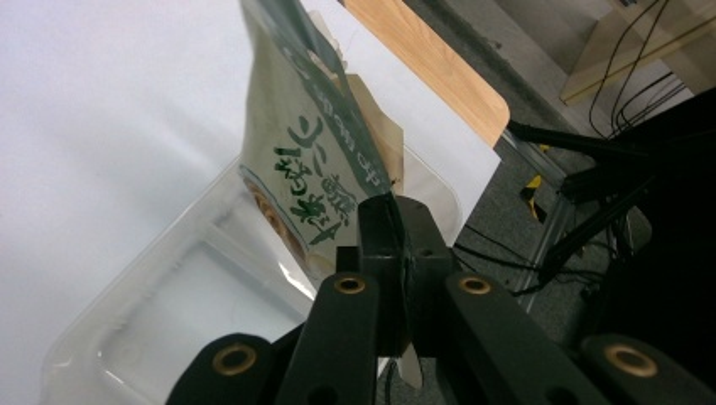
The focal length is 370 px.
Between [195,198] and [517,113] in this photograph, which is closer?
[195,198]

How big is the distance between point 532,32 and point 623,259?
924mm

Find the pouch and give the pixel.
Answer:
(316, 159)

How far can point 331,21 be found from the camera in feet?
1.192

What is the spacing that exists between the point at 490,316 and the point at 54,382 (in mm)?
277

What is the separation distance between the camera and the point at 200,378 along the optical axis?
0.051m

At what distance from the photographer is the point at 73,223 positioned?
0.245m

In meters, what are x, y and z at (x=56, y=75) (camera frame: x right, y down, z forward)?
(-0.217, -0.092, 0.263)

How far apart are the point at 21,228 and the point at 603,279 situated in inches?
56.76

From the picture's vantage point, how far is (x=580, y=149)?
3.822 feet

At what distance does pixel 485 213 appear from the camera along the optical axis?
118.0 cm

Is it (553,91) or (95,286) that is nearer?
(95,286)

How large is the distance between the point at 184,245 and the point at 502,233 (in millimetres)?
1097

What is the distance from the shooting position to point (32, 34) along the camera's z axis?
26.4 cm

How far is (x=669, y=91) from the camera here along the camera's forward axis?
1.282 metres

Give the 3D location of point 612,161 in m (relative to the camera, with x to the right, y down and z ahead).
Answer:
(0.793, -0.128, 1.133)

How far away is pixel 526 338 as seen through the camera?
56 mm

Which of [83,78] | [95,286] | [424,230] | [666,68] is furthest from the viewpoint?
[666,68]

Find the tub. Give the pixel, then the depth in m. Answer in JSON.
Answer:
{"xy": [127, 336], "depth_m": 0.240}
